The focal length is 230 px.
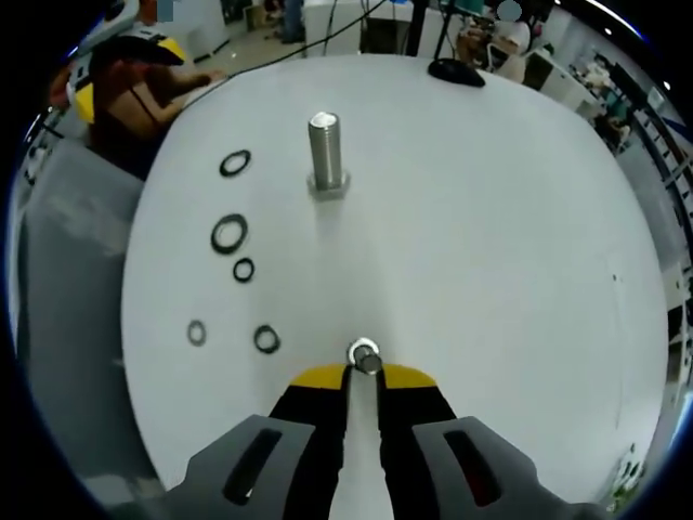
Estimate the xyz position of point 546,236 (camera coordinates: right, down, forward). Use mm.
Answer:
(192, -28, 169)

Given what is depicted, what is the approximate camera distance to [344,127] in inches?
7.97

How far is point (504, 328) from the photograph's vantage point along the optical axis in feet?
0.462

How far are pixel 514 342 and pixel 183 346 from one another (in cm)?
25.1

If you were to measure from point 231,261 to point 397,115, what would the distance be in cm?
22.3

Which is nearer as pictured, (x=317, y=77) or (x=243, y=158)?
(x=243, y=158)

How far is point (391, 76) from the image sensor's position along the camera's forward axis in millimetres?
253

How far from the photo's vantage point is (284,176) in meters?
0.179

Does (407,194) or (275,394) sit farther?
(407,194)

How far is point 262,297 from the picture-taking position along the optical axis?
0.145m

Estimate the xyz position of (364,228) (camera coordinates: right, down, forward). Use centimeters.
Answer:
(0.8, -2.6, 16.4)

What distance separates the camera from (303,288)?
148 mm

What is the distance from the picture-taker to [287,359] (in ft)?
0.435

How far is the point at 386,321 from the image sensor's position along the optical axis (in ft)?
0.467

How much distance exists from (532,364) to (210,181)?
32.7 centimetres

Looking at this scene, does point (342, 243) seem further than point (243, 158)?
No

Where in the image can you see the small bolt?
(365,355)

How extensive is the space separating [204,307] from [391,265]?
139 mm
